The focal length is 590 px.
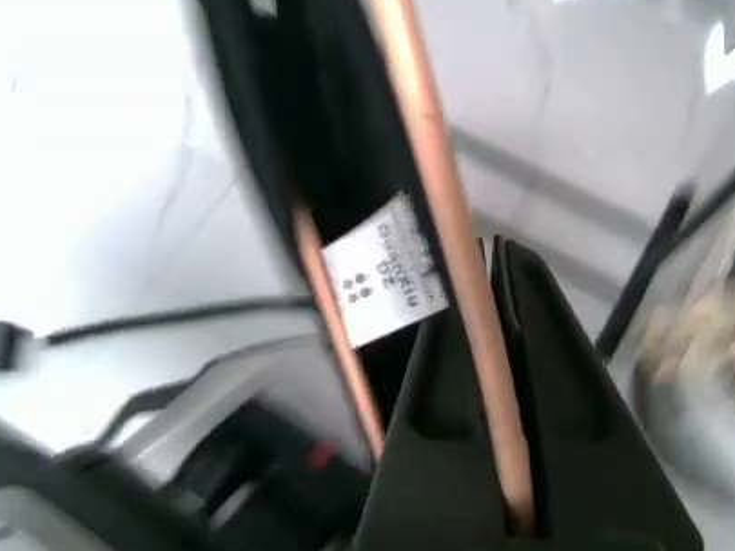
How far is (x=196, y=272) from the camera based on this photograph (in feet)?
3.947

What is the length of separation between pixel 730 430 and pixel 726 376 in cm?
9.4

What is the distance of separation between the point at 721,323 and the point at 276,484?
0.620 metres

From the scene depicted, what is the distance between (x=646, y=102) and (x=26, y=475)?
124.0 centimetres

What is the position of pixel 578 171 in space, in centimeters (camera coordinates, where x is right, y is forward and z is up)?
(43.0, 116.2, 21.3)

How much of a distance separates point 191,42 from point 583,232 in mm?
953

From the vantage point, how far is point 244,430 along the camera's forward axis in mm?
862

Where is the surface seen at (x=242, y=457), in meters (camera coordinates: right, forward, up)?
(-0.174, 0.858, -0.258)

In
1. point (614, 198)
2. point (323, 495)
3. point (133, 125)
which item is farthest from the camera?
point (133, 125)

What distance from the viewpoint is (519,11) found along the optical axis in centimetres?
128.9

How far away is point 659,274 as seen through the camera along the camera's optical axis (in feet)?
3.519

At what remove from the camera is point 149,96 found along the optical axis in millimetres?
1333

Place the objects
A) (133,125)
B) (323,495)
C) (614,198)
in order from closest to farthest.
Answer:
(323,495)
(614,198)
(133,125)

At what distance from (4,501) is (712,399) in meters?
0.680

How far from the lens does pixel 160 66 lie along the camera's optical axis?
135.4 centimetres

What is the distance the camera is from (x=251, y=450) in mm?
859

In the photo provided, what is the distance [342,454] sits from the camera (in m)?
0.838

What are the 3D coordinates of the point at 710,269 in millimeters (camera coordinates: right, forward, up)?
(422, 679, 8)

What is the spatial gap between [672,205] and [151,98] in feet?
3.664

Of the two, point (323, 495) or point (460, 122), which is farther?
point (460, 122)

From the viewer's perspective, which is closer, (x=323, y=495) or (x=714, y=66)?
(x=323, y=495)

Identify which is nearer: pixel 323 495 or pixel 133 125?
pixel 323 495

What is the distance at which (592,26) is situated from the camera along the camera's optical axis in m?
1.254
